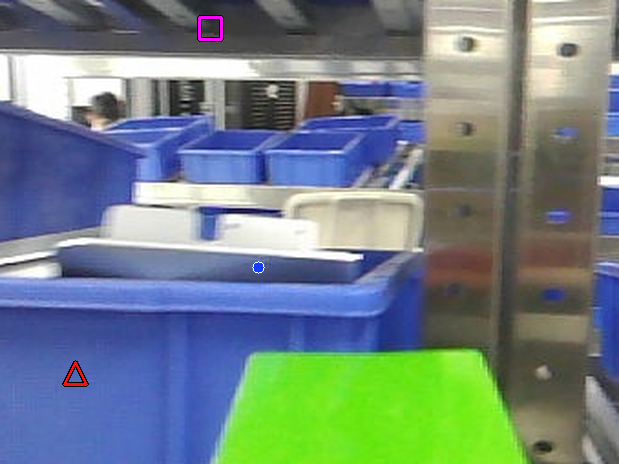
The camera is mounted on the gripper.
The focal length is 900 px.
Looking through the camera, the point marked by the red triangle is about 0.484 m away.
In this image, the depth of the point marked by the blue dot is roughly 0.545 m.
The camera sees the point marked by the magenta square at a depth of 1.208 m.
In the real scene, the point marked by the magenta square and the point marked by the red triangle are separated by 0.801 m, point to point.
